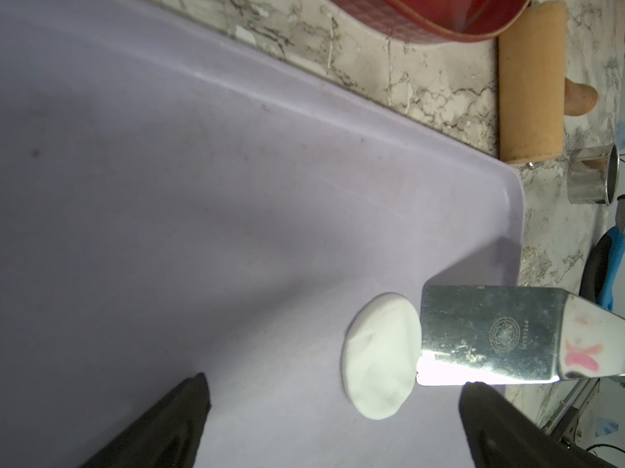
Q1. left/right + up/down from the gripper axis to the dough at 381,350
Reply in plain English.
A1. Go 1.1 inches to the right and 1.2 inches down.

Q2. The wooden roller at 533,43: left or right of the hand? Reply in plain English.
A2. Should be right.

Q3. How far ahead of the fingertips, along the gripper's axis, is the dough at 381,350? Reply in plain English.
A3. Estimated 1.8 inches.

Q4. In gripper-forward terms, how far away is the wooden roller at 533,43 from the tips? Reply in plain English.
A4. The wooden roller at 533,43: 6.3 inches.

